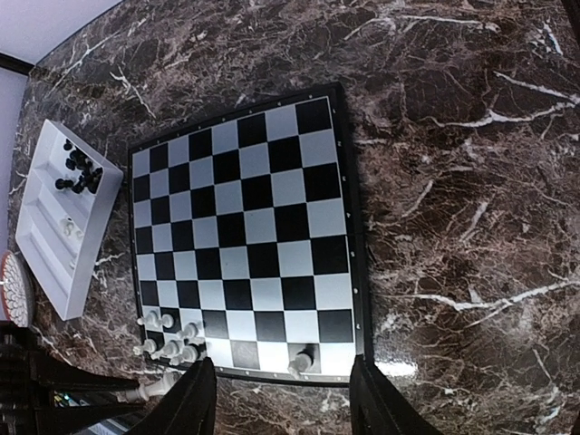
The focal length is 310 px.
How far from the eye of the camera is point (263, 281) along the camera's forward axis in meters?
0.29

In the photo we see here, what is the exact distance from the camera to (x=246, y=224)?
29.6cm

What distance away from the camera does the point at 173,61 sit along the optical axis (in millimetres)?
369

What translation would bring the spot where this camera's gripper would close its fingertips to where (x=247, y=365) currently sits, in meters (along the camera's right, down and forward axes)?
(-0.035, 0.097, 0.197)

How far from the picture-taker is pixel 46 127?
455 millimetres

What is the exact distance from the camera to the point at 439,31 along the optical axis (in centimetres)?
24.5

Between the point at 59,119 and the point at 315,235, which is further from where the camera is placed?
the point at 59,119

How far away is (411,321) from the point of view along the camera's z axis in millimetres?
250

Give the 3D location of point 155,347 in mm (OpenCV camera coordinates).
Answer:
(-154, 158, 336)

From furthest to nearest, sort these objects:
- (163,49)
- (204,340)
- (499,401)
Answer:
(163,49) → (204,340) → (499,401)

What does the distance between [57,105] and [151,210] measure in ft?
1.35

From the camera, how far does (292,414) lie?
0.29 meters

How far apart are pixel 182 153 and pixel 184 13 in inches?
9.12

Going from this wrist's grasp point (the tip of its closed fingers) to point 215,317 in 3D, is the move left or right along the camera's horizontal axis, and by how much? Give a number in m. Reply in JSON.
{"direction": "left", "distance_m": 0.069}

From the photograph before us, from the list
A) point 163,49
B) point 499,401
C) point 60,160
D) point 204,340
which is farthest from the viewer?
point 60,160

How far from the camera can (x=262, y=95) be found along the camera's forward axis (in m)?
0.32

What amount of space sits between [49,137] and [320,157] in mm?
531

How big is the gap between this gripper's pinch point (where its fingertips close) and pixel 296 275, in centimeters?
18.2

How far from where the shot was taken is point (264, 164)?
0.29 metres

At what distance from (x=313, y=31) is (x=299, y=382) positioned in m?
0.36

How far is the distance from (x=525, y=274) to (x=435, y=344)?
0.339ft

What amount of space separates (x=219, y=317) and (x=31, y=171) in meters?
0.49

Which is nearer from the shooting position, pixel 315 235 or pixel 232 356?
pixel 315 235

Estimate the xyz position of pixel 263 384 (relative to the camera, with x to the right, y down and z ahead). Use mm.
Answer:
(-20, 179, 301)

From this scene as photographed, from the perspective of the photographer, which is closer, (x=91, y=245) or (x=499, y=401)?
(x=499, y=401)

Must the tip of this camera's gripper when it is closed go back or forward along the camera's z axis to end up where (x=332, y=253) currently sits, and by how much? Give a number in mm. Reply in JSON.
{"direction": "forward", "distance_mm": 171}

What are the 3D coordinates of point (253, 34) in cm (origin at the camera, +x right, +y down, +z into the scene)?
(-3.3, -21.7, 32.3)
